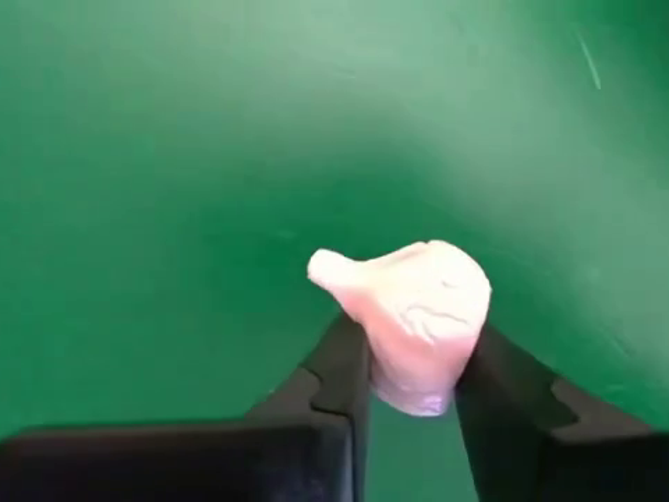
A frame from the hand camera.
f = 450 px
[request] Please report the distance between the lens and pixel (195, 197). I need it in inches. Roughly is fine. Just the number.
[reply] 5
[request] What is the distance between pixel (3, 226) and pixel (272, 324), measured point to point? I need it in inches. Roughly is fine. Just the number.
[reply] 3
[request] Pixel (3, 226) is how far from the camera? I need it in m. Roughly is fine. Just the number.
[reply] 0.13
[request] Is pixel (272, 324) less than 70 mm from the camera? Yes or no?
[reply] No.
